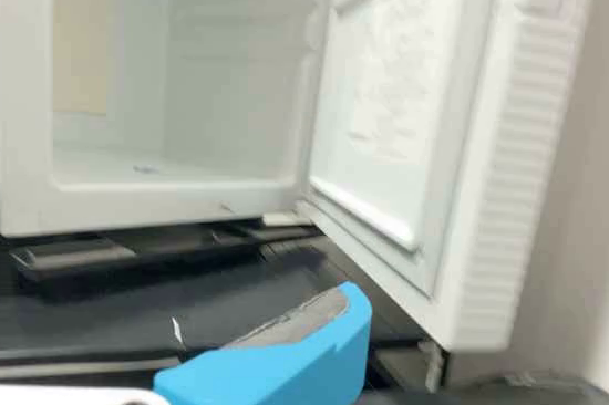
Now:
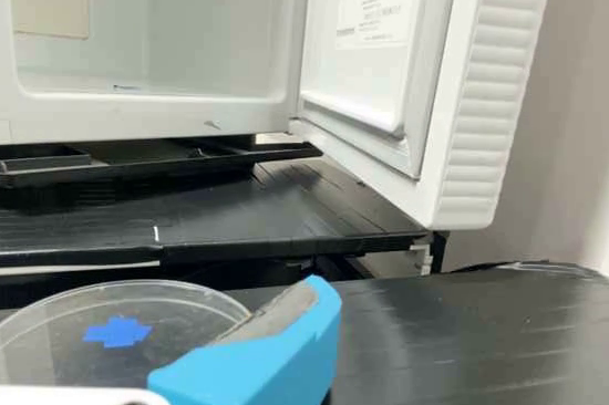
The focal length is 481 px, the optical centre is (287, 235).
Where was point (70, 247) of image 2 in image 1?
[94, 345]
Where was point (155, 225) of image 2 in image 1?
[174, 318]
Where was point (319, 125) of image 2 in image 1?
[329, 215]
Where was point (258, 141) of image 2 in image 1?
[267, 221]
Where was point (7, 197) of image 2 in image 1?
[28, 282]
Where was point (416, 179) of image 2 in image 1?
[432, 299]
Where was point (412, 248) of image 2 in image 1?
[420, 346]
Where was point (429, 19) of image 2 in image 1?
[445, 156]
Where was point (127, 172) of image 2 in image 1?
[147, 260]
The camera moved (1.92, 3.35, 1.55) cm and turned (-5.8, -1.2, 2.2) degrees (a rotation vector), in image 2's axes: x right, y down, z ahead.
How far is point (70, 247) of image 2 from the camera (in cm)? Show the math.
Match in image 1: (94, 345)
Lens distortion: small
Corrected for the turn = (94, 345) rotated by (5.8, 1.2, -2.2) degrees = (112, 301)
Disparity in y = 301 - 247 = 54 px
Pixels from centre = 301 - 235 = 66 px
Depth = (focal length × move down - pixels from centre × move ahead) / disparity = (481 × 3.35 - 66 × 1.55) / 54 = (1611.35 - 102.3) / 54 = 1509.05 / 54 = 27.9 cm
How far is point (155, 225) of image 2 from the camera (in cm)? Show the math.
Match in image 1: (174, 318)
Lens distortion: small
Corrected for the turn = (174, 318) rotated by (5.8, 1.2, -2.2) degrees = (188, 272)
Disparity in y = 272 - 225 = 47 px
Pixels from centre = 272 - 235 = 37 px
Depth = (focal length × move down - pixels from centre × move ahead) / disparity = (481 × 3.35 - 37 × 1.55) / 47 = (1611.35 - 57.35) / 47 = 1554 / 47 = 33.1 cm
